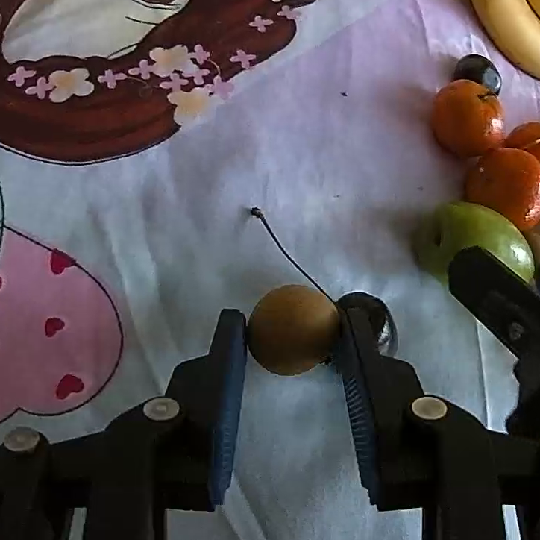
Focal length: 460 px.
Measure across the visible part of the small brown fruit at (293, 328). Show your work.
True size ≈ 2.5 cm
Edges: (293, 285), (293, 374)
Apparent size = 374 - 285 = 89 px
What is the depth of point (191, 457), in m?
0.072
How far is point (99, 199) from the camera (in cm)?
14.3
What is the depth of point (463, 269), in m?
0.142
